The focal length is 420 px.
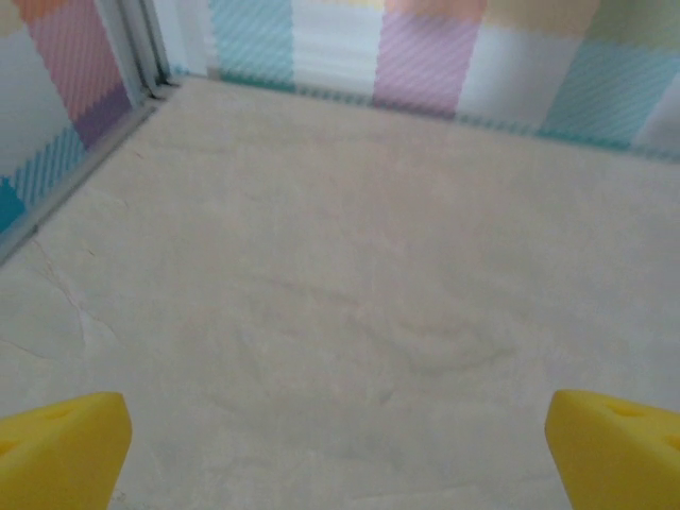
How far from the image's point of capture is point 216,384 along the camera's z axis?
226 mm

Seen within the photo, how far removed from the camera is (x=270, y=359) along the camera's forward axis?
0.24 metres

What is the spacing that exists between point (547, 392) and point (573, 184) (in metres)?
0.20

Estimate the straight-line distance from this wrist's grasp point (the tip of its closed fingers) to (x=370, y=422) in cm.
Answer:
13.5

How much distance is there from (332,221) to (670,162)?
1.188 ft

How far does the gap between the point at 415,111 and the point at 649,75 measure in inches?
8.18

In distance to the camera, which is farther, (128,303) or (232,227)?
(232,227)

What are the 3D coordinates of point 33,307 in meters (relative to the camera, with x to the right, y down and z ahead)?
(-0.182, 0.031, 0.250)

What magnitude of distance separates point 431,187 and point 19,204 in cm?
35.3

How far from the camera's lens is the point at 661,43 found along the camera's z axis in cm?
34.9

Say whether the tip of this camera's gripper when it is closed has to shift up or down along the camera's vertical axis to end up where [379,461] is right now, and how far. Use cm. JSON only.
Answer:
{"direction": "down", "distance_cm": 6.6}

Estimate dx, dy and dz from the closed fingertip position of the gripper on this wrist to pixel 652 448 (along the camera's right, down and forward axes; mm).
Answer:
(49, -5, -28)

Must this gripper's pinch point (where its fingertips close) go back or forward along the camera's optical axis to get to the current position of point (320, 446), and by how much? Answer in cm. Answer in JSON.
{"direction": "forward", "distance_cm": 11.5}

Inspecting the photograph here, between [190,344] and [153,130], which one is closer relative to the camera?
[190,344]

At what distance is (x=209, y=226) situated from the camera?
0.986ft

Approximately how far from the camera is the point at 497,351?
24.7cm

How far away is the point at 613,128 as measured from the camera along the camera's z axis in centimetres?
40.7

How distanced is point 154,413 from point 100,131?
0.34 metres

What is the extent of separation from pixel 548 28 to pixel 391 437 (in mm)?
363

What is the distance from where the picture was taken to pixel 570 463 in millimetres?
85

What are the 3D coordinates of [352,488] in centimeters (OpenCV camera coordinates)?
(0.9, 11.0, 19.6)

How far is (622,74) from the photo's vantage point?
37.2 centimetres

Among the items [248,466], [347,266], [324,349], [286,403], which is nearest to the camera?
[248,466]

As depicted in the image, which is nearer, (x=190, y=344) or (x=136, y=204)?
(x=190, y=344)

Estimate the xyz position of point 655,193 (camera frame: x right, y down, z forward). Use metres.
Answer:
(0.273, -0.053, 0.350)

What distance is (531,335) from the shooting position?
25.6 centimetres

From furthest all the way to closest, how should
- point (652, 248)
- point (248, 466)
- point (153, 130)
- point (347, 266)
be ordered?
point (153, 130) > point (652, 248) > point (347, 266) > point (248, 466)
